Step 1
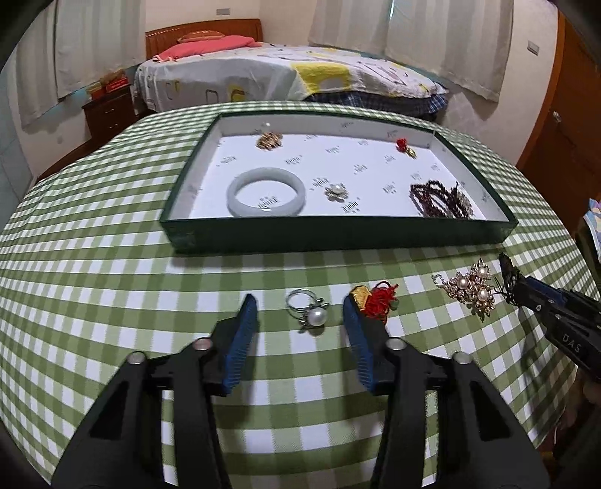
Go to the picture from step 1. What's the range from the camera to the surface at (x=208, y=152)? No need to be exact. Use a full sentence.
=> The distance between the lens and the surface at (x=208, y=152) is 23 cm.
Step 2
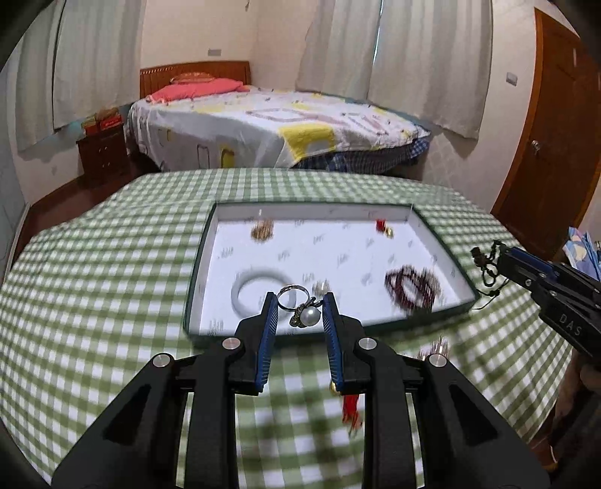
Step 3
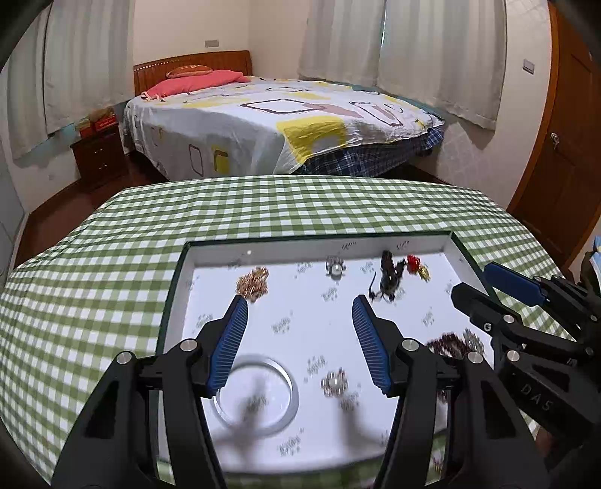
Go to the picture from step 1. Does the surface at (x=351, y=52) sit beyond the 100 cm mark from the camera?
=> Yes.
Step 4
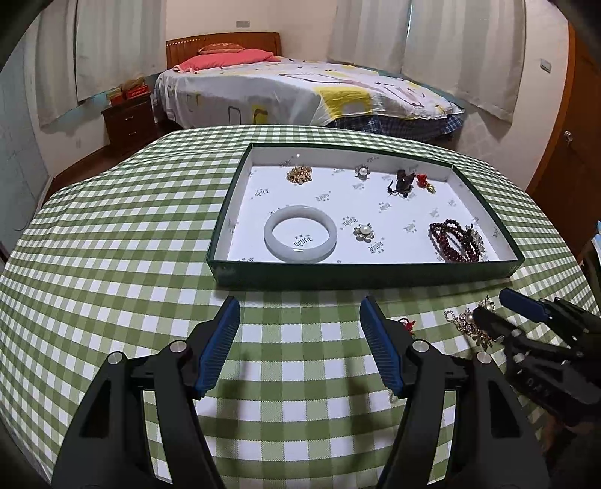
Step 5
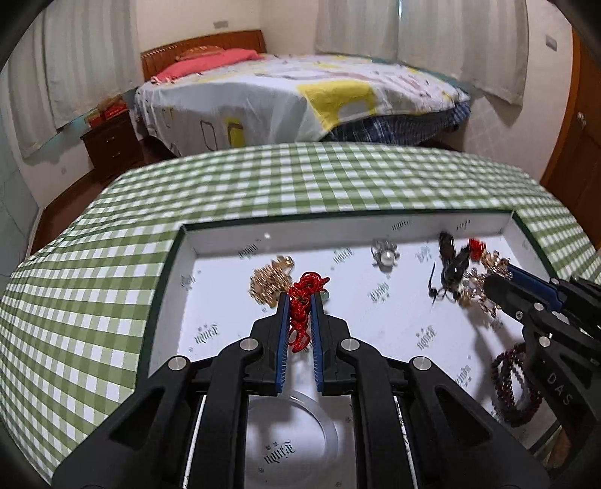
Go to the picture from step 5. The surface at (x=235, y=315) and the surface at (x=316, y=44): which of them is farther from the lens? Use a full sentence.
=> Between the surface at (x=235, y=315) and the surface at (x=316, y=44), the object deeper in the scene is the surface at (x=316, y=44).
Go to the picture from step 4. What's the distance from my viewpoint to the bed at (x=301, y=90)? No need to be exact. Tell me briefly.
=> The camera depth at the bed at (x=301, y=90) is 51 cm.
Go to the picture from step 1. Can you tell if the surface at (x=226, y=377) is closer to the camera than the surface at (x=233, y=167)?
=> Yes.
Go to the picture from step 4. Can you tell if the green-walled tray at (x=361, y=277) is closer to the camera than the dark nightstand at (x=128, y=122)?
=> Yes.
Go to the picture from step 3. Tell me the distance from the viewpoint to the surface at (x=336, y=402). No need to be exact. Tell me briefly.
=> The camera depth at the surface at (x=336, y=402) is 15 cm.
